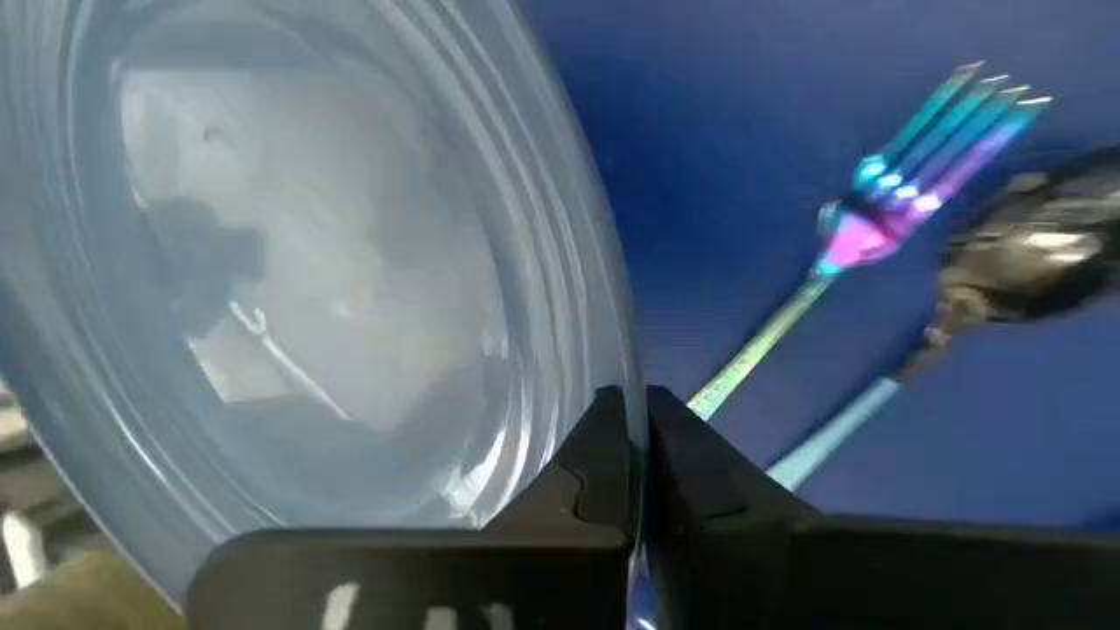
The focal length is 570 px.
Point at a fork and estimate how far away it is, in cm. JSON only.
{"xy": [973, 116], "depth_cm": 16.5}
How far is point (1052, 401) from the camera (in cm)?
17.9
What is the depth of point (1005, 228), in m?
0.170
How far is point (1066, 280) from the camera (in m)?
0.165
